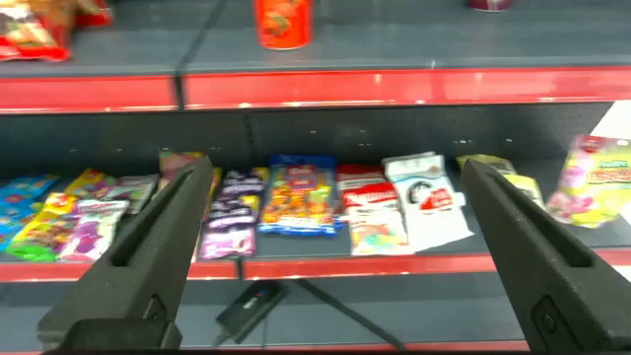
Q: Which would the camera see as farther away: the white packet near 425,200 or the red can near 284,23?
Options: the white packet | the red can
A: the white packet
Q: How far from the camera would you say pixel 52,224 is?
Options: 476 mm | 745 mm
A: 745 mm
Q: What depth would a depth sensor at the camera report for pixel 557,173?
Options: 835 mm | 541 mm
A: 835 mm
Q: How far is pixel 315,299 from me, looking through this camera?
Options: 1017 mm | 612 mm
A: 1017 mm
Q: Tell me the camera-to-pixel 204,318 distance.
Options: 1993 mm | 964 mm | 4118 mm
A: 964 mm
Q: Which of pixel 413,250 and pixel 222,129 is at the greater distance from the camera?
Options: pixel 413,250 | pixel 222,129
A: pixel 222,129
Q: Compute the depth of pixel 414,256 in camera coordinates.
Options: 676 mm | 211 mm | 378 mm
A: 676 mm
